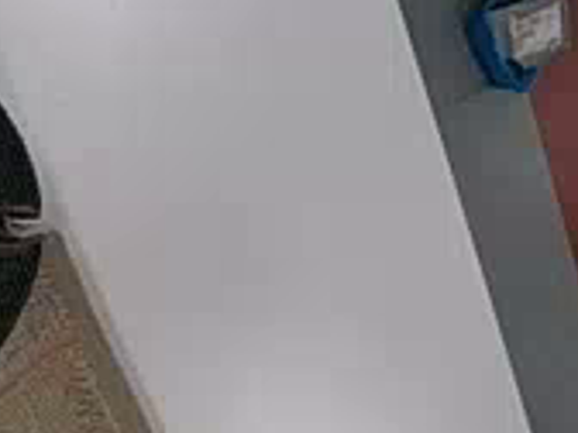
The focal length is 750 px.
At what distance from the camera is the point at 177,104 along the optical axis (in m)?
0.262

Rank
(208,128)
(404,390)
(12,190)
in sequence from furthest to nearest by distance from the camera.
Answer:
(404,390) → (208,128) → (12,190)

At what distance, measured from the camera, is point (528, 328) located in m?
1.932

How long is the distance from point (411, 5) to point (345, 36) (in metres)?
1.449

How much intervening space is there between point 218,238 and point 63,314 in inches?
2.52

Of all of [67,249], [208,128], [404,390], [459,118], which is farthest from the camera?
[459,118]

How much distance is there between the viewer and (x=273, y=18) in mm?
294

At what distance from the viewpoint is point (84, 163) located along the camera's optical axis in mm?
237

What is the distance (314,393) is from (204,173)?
9.8cm

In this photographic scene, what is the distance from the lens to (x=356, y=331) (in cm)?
31.2

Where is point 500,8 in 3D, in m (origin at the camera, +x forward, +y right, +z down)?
(1.774, 0.502, -0.494)

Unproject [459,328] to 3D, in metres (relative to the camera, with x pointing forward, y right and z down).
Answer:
(0.358, 0.082, 0.054)

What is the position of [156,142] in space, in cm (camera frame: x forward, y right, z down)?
(25.5, -4.5, -2.5)

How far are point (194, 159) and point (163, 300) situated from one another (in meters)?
0.051

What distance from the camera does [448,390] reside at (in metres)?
0.350

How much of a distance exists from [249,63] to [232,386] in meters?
0.121

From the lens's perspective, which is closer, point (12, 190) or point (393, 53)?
point (12, 190)

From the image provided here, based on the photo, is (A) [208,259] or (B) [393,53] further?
(B) [393,53]

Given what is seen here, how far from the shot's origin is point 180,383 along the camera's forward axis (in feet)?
0.834

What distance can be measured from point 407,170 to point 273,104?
0.082 m

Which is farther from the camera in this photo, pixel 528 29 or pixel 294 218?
pixel 528 29

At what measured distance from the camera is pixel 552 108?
2.096 m

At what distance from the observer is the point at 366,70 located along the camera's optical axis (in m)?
0.328
